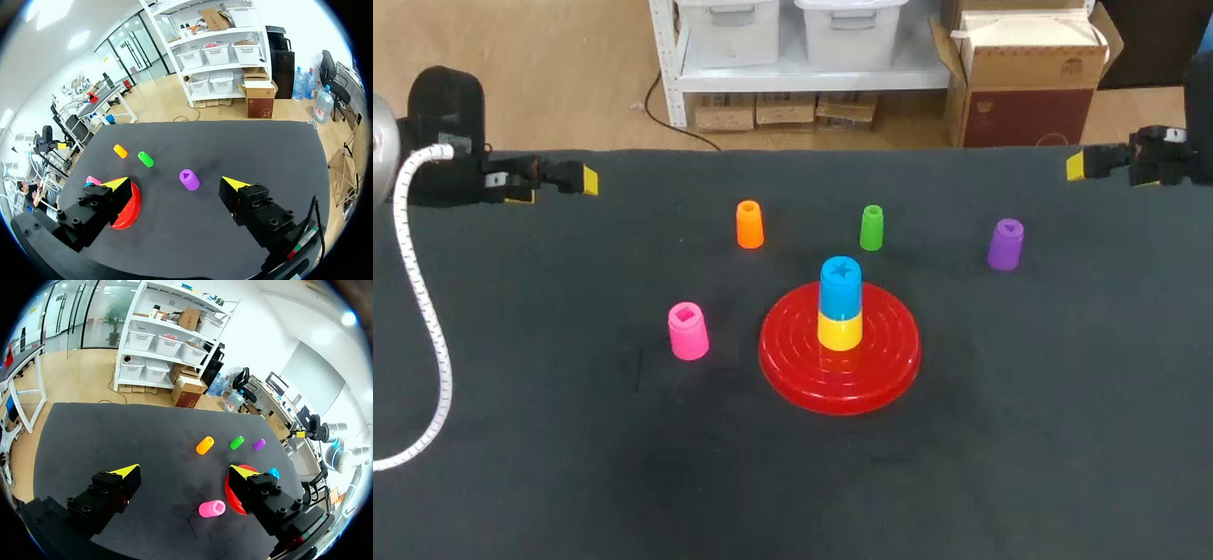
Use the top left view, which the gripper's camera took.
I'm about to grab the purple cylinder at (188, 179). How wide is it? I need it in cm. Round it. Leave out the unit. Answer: 3
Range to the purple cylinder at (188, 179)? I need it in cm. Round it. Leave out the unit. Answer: 24
